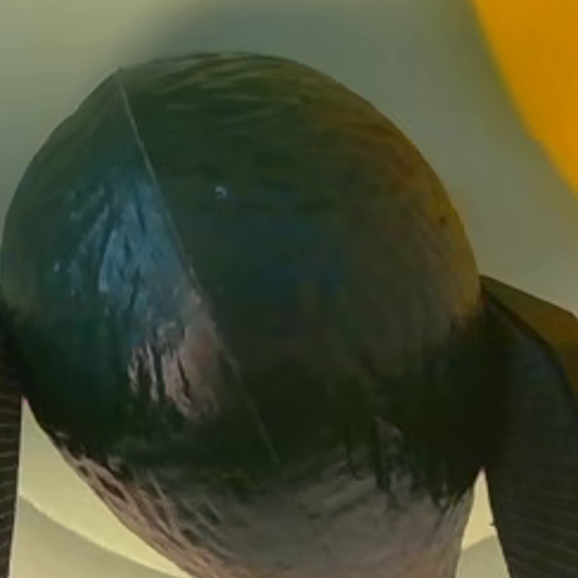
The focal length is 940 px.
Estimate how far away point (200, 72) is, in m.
0.11
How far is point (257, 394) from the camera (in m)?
0.10
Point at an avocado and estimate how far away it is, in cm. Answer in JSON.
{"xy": [240, 278], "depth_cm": 9.9}
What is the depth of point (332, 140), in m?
0.11
